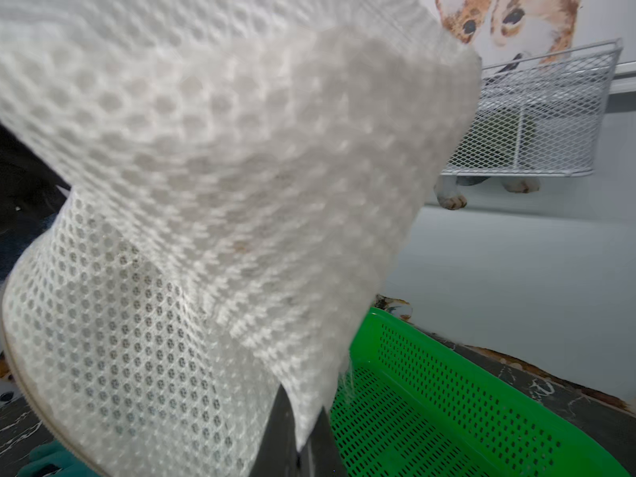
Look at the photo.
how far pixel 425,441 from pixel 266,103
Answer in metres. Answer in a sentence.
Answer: Pixel 425,441 and pixel 266,103 sit about 0.47 metres from each other.
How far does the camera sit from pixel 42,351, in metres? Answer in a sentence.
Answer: The range from the camera to pixel 42,351 is 0.10 metres.
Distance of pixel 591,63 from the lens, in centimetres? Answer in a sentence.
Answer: In camera coordinates, pixel 591,63 has a depth of 36 centimetres.
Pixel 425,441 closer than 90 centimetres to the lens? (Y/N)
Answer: Y
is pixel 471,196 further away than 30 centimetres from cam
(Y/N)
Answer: Y
